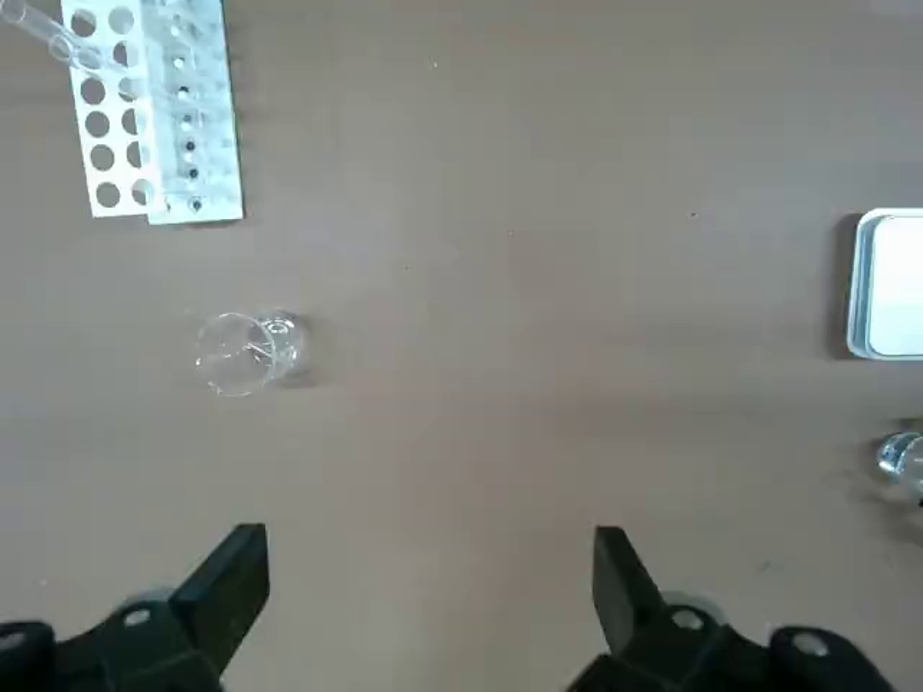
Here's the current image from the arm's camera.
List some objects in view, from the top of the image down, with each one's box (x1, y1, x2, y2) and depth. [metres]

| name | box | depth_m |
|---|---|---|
| white test tube rack | [0, 0, 244, 225] | 0.495 |
| clear test tube | [0, 0, 143, 98] | 0.451 |
| white plastic box | [847, 209, 923, 360] | 0.541 |
| clear glass cup | [196, 310, 309, 396] | 0.619 |

